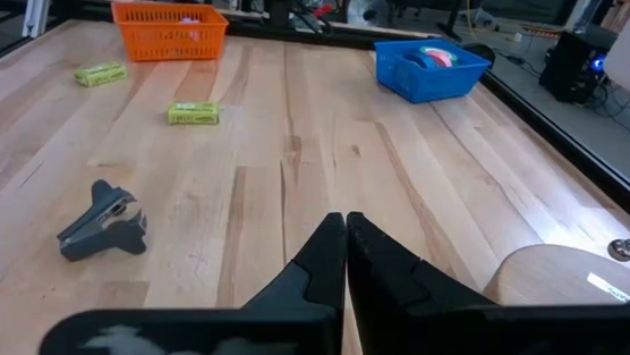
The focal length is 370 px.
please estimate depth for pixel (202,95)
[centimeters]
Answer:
46.2 centimeters
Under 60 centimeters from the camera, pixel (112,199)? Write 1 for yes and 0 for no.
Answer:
1
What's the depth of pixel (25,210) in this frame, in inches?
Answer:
10.8 inches
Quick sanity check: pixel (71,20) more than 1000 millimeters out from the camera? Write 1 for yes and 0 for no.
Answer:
0
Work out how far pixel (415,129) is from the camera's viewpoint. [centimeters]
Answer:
46.2 centimeters
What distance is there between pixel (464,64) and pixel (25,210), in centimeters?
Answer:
56.1 centimeters
